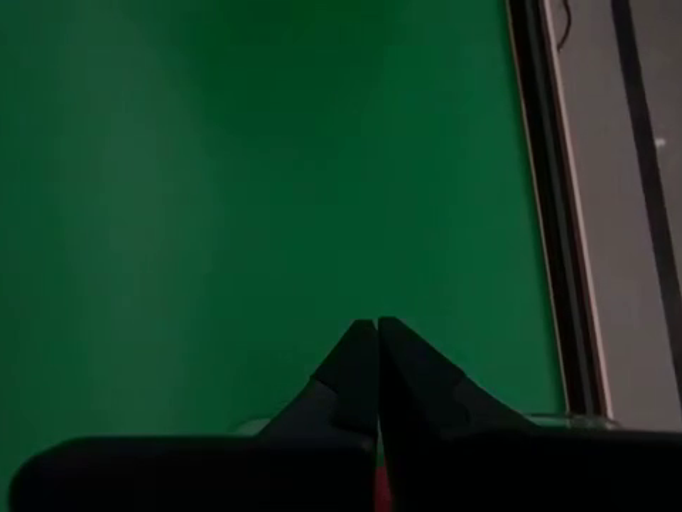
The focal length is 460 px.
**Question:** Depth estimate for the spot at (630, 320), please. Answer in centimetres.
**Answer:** 145.3

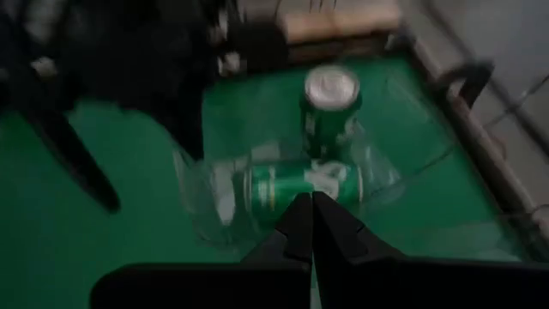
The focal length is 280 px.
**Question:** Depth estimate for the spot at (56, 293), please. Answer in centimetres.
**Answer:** 30.2

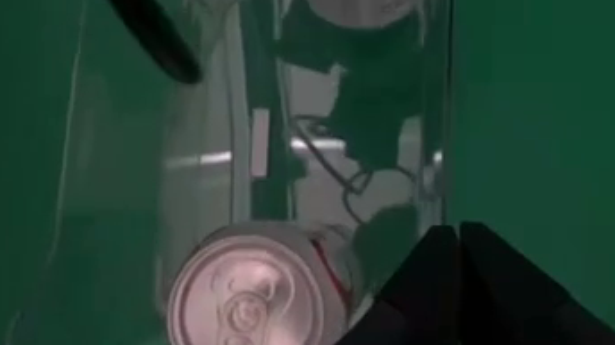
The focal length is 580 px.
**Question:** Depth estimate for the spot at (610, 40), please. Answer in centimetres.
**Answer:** 31.1

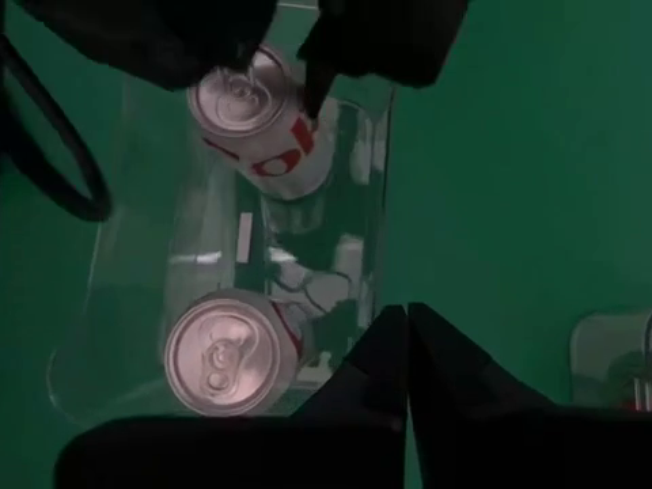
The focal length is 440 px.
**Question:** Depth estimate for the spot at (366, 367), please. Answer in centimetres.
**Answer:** 7.1

